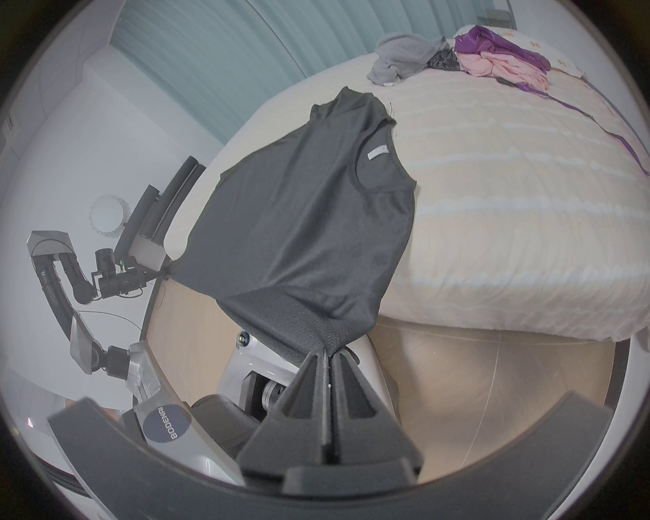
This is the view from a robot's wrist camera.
**Which is further off, the spot at (445, 294) or the spot at (451, 274)?**
the spot at (445, 294)

**Depth of the spot at (169, 198) minus depth of the spot at (471, 177) (m)?**
~1.485 m

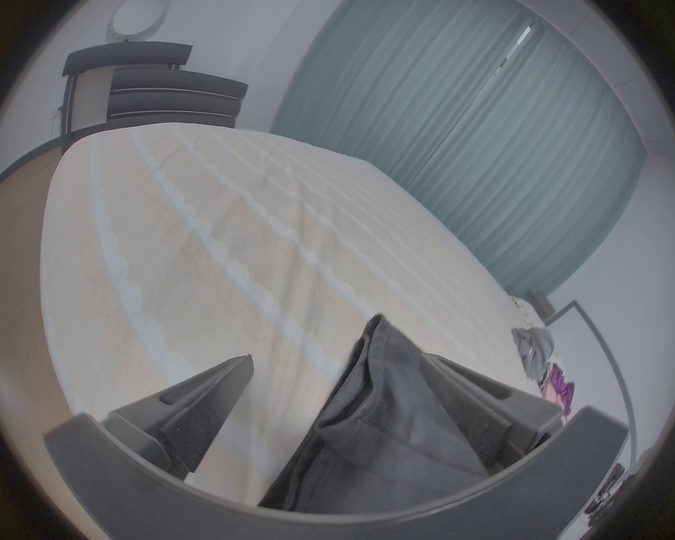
**Which is further off, the spot at (178, 333) or the spot at (491, 264)?**
the spot at (491, 264)

**Depth of the spot at (223, 132) minus depth of the spot at (225, 250) (m)?**
~0.165 m

